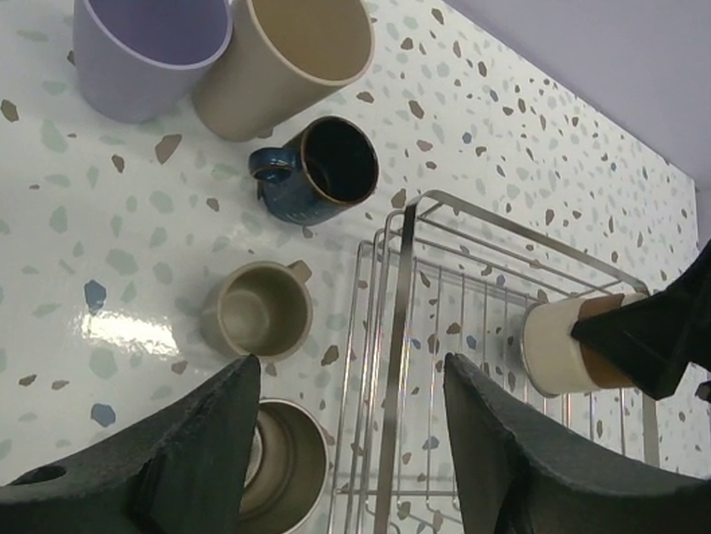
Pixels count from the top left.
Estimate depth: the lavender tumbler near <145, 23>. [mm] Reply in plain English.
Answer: Along the camera's viewing axis, the lavender tumbler near <145, 23> is 347 millimeters out.
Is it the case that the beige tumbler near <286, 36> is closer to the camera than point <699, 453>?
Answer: Yes
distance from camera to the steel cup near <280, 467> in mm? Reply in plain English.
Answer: From the viewpoint of this photo, the steel cup near <280, 467> is 348 millimeters away.
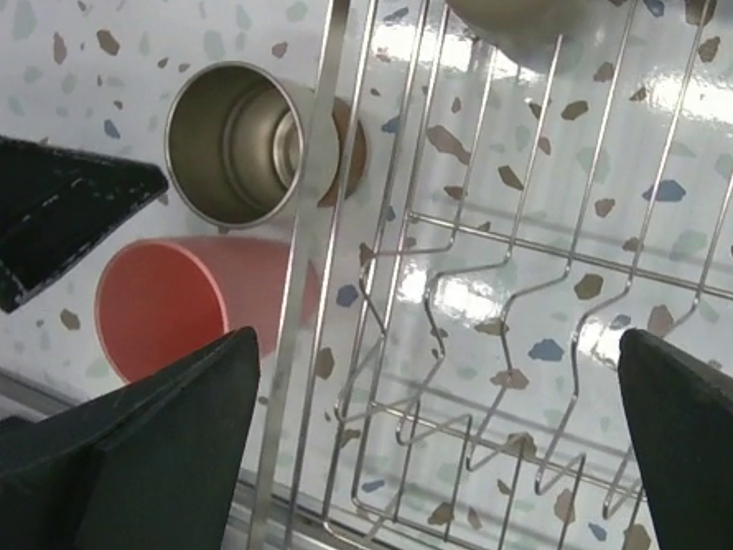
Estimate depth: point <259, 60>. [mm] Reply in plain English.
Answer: Along the camera's viewing axis, point <259, 60> is 393 millimeters out.
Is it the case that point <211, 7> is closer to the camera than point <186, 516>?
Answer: No
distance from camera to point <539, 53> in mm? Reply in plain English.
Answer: From the viewpoint of this photo, point <539, 53> is 321 millimeters away.
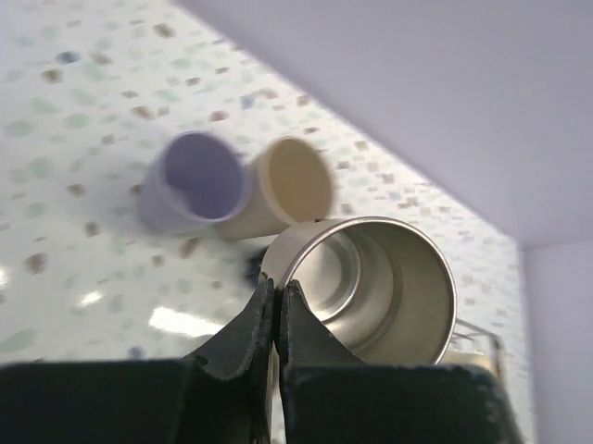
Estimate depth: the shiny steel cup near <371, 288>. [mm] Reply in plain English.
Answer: Along the camera's viewing axis, the shiny steel cup near <371, 288> is 195 millimeters out.
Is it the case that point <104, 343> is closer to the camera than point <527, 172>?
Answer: Yes
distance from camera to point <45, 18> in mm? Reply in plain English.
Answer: From the viewpoint of this photo, point <45, 18> is 340 millimeters away.
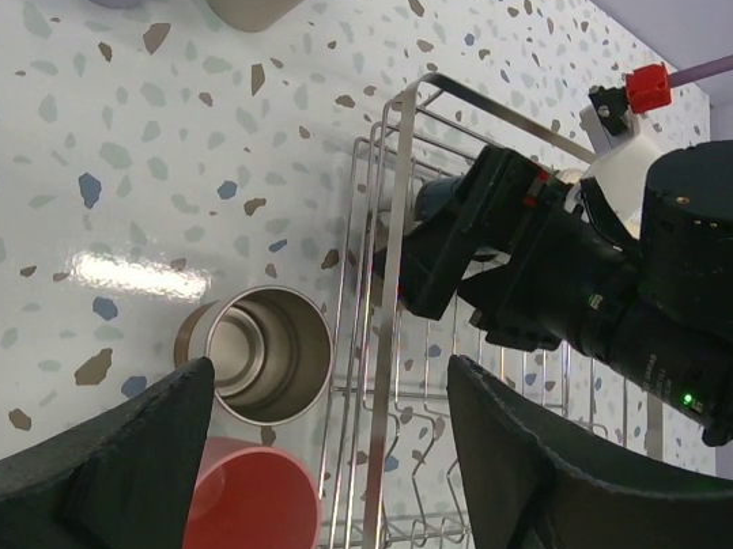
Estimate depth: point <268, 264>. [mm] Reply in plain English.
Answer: Along the camera's viewing axis, point <268, 264> is 387 millimeters out.
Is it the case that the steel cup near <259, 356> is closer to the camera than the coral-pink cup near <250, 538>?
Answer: No
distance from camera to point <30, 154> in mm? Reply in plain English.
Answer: From the viewpoint of this photo, point <30, 154> is 306 millimeters away.
